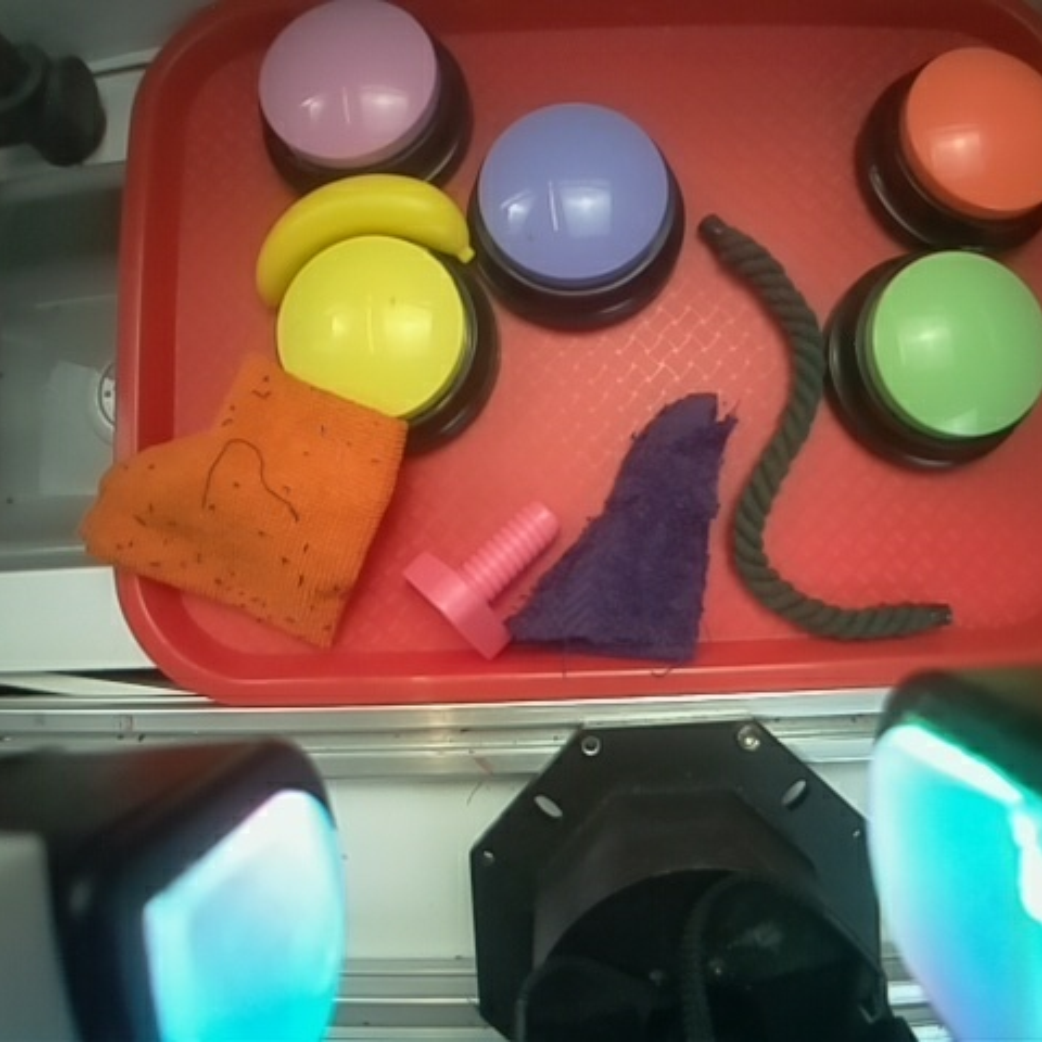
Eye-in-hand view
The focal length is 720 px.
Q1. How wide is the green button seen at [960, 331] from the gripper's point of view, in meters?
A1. Around 0.071m across.

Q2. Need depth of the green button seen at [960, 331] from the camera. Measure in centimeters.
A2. Around 26.3cm.

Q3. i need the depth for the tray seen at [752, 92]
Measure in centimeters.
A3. The tray seen at [752, 92] sits about 30.1cm away.

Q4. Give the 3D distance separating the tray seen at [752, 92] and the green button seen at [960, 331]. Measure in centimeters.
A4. Estimated: 14.0cm.

